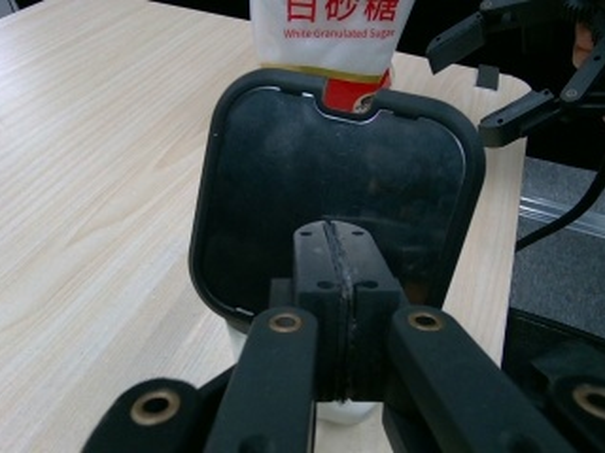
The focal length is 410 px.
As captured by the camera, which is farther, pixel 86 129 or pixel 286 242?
pixel 86 129

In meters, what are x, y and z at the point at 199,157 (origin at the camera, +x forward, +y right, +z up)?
(0.314, -0.079, 0.053)

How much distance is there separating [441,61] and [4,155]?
1.097ft

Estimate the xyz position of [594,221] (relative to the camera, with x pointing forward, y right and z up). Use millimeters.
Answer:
(1071, 761, 12)

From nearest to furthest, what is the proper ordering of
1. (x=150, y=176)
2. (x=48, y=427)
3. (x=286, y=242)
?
(x=286, y=242), (x=48, y=427), (x=150, y=176)

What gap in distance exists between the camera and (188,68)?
0.408 meters

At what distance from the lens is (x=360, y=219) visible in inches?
5.03

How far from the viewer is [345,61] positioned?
28.0cm

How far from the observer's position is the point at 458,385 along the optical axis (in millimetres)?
57

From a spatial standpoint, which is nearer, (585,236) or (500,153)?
(500,153)

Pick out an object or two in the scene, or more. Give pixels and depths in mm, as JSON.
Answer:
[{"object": "lid", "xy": [335, 189], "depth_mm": 129}]

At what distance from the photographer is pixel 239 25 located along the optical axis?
481 mm

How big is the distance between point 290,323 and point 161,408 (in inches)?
0.95

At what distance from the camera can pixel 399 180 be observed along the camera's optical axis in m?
0.127

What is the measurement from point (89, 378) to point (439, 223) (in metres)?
0.181

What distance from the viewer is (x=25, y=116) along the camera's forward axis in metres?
0.346

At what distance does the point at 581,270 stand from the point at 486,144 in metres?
0.943

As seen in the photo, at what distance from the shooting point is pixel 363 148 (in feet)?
0.415
